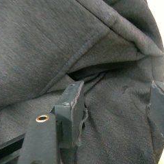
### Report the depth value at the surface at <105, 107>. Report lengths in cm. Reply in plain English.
From the lens, the surface at <105, 107> is about 10.4 cm away.

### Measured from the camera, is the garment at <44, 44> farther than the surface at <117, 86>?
Yes.

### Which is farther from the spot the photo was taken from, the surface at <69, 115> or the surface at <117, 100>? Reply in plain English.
Of the pair the surface at <69, 115> and the surface at <117, 100>, the one farther out is the surface at <117, 100>.

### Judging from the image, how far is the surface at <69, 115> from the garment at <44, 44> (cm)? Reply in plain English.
The segment joining the surface at <69, 115> and the garment at <44, 44> has a length of 8.3 cm.

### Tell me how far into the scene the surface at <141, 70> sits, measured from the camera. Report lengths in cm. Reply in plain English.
The surface at <141, 70> has a depth from the camera of 10.7 cm.

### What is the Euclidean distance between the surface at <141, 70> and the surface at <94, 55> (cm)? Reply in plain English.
The Euclidean distance from the surface at <141, 70> to the surface at <94, 55> measures 3.7 cm.

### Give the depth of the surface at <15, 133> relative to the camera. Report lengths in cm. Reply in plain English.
The photo places the surface at <15, 133> at a depth of 11.8 cm.

